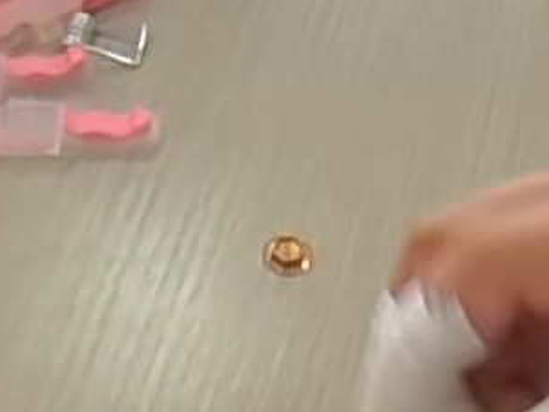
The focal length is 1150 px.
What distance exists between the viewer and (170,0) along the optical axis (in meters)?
0.34

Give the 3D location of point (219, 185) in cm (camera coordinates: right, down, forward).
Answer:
(-1.4, -0.5, 29.8)

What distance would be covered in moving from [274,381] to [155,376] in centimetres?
2.8

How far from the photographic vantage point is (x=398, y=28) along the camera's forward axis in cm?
33.7

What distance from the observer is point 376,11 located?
1.115 feet

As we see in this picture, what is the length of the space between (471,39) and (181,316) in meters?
0.12

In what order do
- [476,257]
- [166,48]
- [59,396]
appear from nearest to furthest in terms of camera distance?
[476,257]
[59,396]
[166,48]

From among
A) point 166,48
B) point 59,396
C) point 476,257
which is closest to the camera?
point 476,257

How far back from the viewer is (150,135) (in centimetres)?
30.1

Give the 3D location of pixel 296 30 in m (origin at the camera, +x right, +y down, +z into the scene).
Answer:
(0.006, -0.051, 0.335)

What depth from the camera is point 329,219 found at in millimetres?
292

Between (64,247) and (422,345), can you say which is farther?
(64,247)

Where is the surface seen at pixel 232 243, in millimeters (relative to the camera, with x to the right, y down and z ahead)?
(-11, 9, 288)

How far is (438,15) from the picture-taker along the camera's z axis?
341 mm

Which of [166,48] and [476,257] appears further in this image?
[166,48]

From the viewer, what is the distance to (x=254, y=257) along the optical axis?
285 mm

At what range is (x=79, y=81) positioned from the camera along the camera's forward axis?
31.3 centimetres

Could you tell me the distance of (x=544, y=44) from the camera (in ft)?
1.09

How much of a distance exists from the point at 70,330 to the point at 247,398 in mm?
47

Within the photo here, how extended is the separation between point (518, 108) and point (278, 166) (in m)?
0.07

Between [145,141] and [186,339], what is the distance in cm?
5.8

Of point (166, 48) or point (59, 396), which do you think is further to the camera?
point (166, 48)

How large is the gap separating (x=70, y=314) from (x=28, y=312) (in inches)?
0.40
